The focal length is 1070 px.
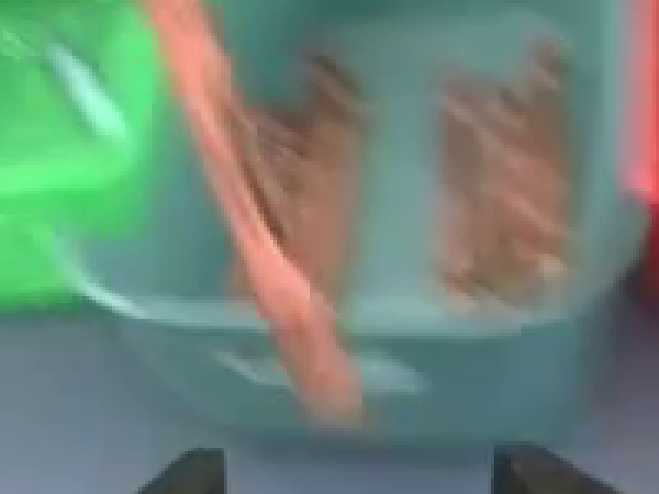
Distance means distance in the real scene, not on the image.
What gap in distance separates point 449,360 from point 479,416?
0.03m

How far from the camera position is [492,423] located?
206 millimetres

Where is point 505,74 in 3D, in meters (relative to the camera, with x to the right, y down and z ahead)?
(0.045, -0.044, 0.286)

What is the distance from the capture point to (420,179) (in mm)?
270

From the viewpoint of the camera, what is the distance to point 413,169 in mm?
272

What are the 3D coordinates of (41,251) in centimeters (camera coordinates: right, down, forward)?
(-6.5, 0.1, 23.8)

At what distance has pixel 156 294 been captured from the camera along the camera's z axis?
0.755 ft

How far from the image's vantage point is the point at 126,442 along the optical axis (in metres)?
0.24

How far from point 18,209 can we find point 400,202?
9.3 cm

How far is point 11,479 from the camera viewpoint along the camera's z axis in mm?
237

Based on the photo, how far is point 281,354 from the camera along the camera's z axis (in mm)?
184

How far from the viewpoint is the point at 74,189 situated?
215mm

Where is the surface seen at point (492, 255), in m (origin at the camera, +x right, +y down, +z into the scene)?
(0.036, 0.002, 0.244)

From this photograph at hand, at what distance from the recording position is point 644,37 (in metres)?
0.20
